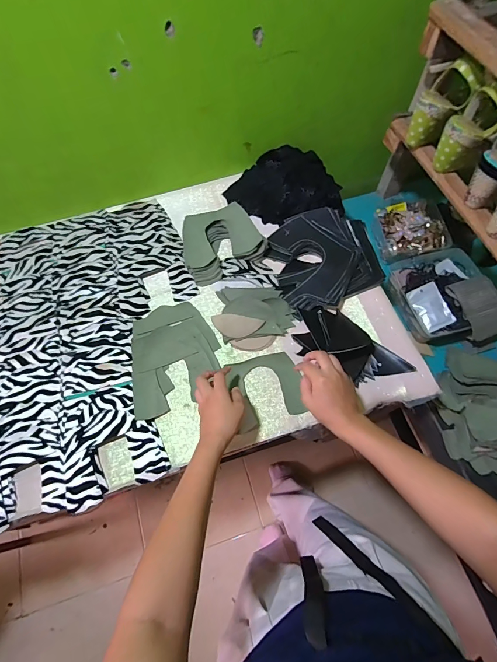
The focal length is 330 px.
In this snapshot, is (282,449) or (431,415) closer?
(431,415)

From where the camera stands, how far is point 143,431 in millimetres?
564

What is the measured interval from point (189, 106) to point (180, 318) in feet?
1.390

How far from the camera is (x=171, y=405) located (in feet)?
1.930

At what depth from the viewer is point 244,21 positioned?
549mm

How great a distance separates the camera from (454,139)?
0.570 metres

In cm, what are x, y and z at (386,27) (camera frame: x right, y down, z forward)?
(26.6, -58.7, 62.8)

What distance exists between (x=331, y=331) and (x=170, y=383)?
0.312 meters

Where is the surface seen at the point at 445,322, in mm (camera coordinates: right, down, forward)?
(424, -19, 709)

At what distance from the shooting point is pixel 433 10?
55.0 centimetres

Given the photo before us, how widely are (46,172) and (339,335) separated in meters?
0.680

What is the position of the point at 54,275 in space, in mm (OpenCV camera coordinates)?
(-408, -118, 696)

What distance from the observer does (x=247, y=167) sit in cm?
78.7

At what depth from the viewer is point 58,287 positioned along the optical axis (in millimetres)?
682

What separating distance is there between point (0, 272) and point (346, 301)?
0.732 metres

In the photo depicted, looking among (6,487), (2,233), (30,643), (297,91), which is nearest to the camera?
(6,487)

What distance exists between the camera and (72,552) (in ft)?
3.991

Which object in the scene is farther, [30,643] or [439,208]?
[30,643]

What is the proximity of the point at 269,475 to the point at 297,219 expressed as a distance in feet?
3.044

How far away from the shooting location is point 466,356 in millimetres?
703

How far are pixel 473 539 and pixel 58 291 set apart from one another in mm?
758

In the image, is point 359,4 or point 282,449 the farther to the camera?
point 282,449

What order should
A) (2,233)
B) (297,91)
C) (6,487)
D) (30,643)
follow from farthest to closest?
(30,643) → (2,233) → (297,91) → (6,487)
